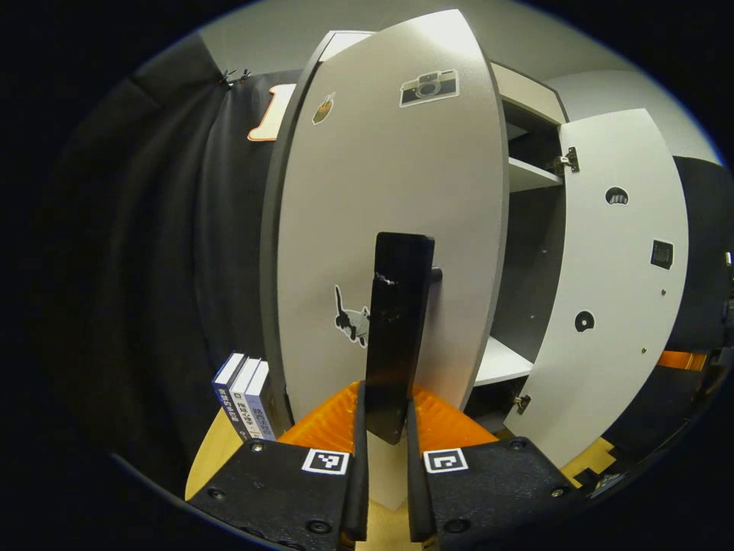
Query: Which is nearest the camera out of the cabinet shelves @ (503, 364) and the spot at pixel (476, 433)?
Result: the spot at pixel (476, 433)
Query: Which is nearest the camera out of the spot at pixel (345, 221) and the spot at pixel (551, 138)?
Result: the spot at pixel (345, 221)
Query: Which is nearest the camera out of the spot at pixel (300, 338) and the spot at pixel (566, 167)?
Result: the spot at pixel (300, 338)
Query: Which is nearest the camera out of the spot at pixel (249, 386) and the spot at pixel (364, 236)?
Result: the spot at pixel (364, 236)
Query: Next, the distance between the spot at pixel (551, 138) and the spot at pixel (345, 221).
Result: 44.0cm
Query: need distance the spot at pixel (364, 236) to the cabinet shelves @ (503, 364)
Result: 42.3cm
Query: Give the 3D distance separating the spot at pixel (300, 338) and the spot at pixel (476, 433).
Result: 17.1cm
